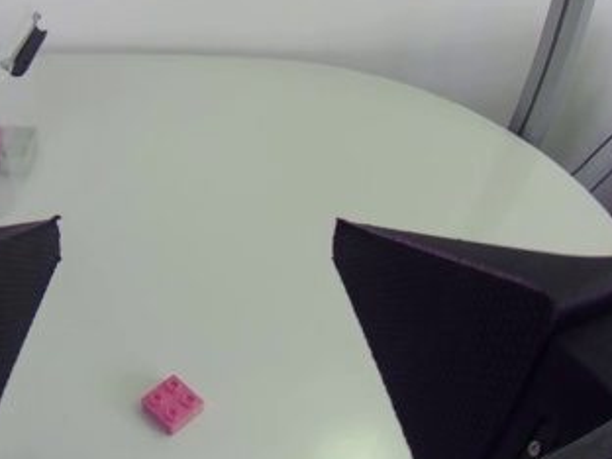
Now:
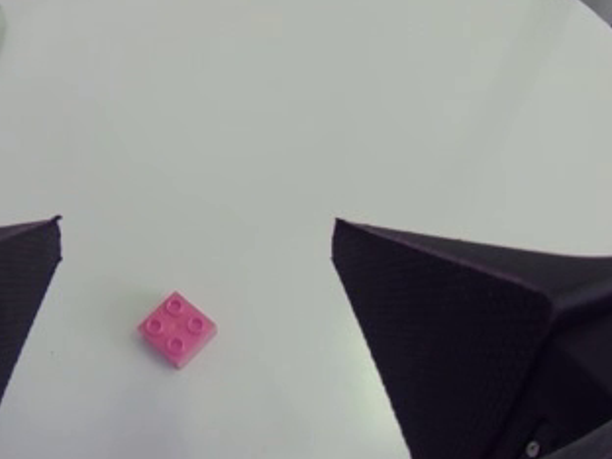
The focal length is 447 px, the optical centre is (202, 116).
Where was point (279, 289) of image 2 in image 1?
[255, 381]
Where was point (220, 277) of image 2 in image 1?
[208, 369]
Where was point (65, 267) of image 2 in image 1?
[81, 350]
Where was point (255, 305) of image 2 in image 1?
[235, 391]
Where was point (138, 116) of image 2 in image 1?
[149, 241]
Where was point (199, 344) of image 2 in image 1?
[190, 415]
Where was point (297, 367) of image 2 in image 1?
[266, 440]
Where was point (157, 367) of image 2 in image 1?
[152, 432]
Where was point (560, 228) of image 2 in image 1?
hidden
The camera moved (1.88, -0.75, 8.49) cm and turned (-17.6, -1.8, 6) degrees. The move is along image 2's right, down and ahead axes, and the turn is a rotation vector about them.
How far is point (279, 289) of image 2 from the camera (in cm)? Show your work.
Same point in image 1: (255, 381)
Lens distortion: too large to triangulate
Depth by eye ~ 25.4 cm
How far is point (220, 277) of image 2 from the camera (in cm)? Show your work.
Same point in image 1: (208, 369)
Lens distortion: too large to triangulate
Depth by eye ~ 26.2 cm
